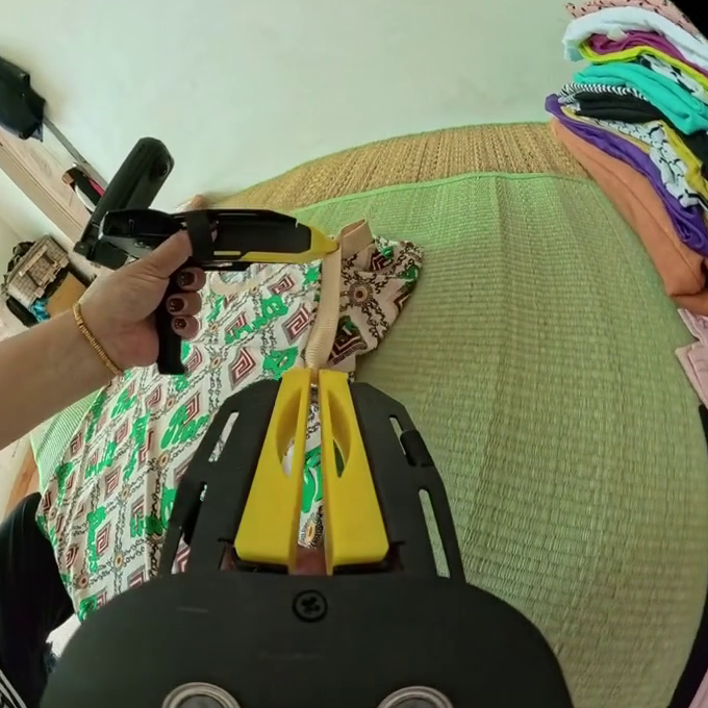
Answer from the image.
The real-world distance between point [342, 155] and point [260, 137] is approximately two hundred fifty-four millimetres.
Between point [393, 595] and point [173, 390], the distance is four hundred forty-one millimetres.
Point [260, 137] lies at roughly six hundred eighty-five millimetres from the camera.
